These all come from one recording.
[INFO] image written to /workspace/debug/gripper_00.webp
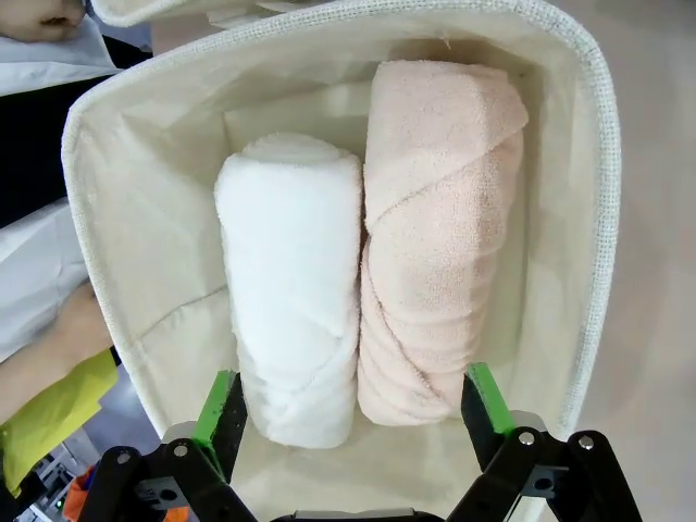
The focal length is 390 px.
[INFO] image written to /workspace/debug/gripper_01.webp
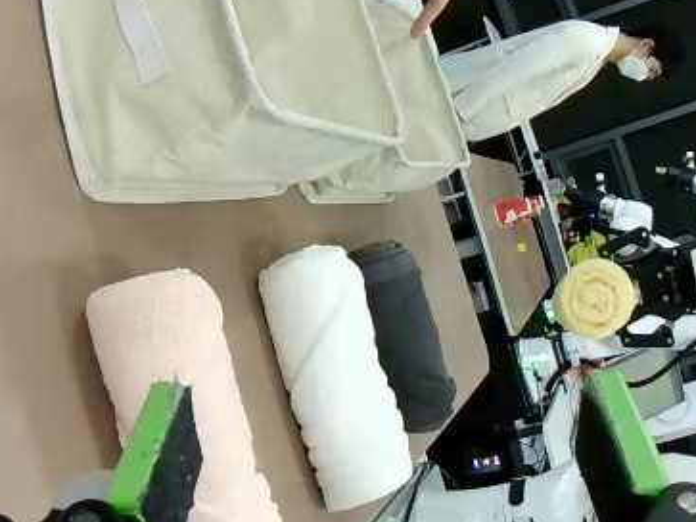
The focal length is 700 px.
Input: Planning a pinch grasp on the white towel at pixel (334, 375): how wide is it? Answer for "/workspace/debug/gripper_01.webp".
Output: About 3.0 inches.
